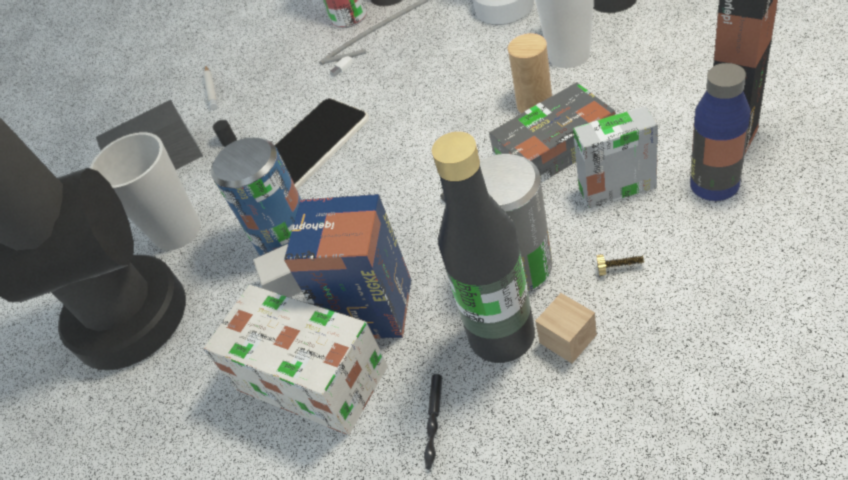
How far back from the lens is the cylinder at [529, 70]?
About 79.9 cm.
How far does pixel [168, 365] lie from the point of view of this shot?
About 73.7 cm.
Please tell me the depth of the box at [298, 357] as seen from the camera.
About 61.9 cm.
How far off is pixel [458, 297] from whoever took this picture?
About 60.4 cm.
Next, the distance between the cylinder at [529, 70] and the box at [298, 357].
About 39.1 cm.
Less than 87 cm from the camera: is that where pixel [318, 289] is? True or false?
True.
